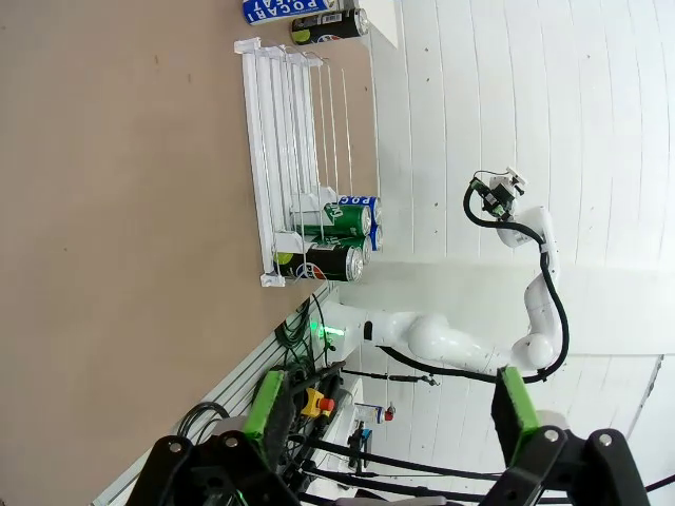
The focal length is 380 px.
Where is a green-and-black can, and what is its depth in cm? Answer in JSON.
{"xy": [343, 220], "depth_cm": 62.3}
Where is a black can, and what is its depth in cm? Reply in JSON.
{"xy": [327, 26], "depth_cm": 58.8}
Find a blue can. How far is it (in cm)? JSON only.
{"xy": [258, 15], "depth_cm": 48.5}
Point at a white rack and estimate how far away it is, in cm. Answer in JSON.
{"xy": [277, 74], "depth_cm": 58.2}
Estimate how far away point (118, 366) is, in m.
0.341
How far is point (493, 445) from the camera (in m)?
2.271
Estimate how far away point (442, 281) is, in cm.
209.5
